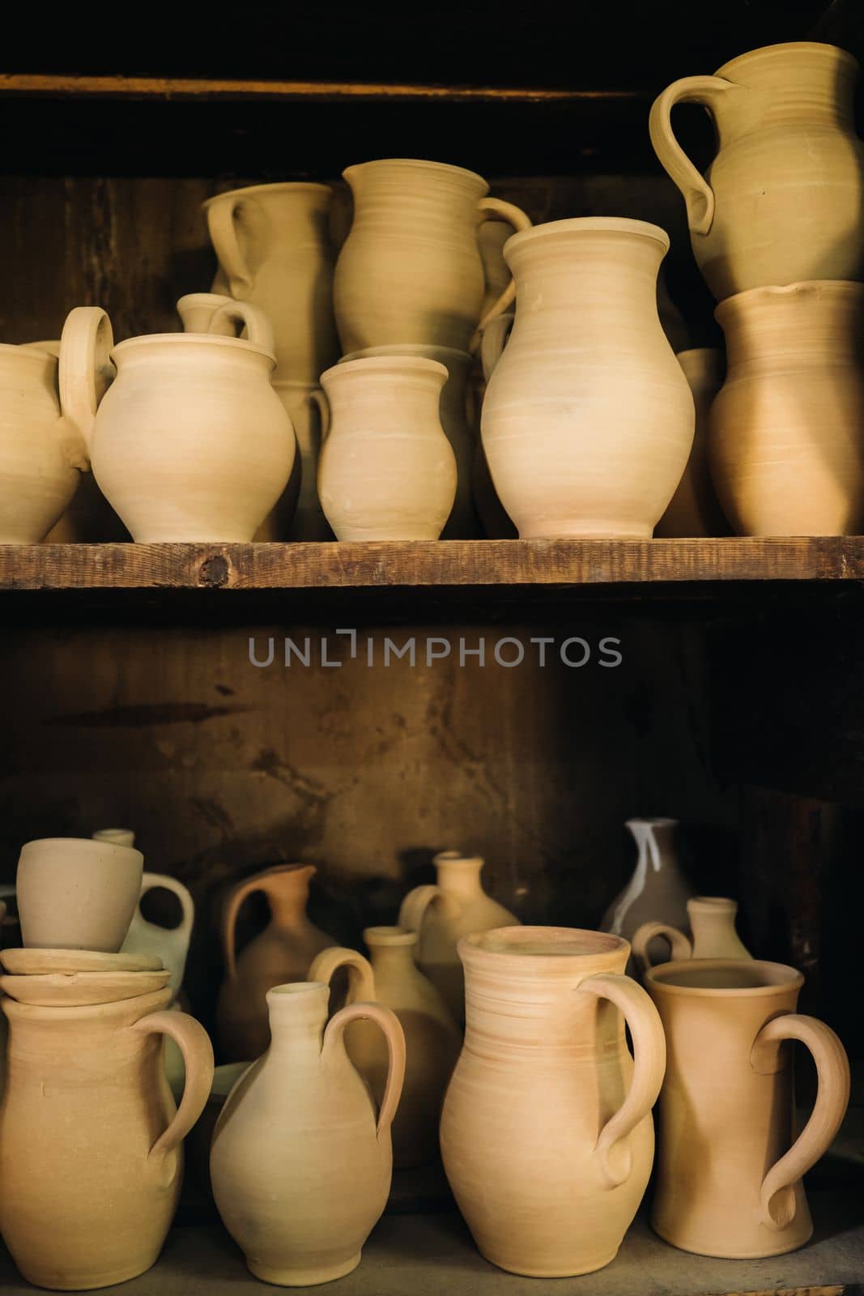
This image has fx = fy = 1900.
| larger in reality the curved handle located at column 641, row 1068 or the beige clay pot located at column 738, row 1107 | The beige clay pot. |
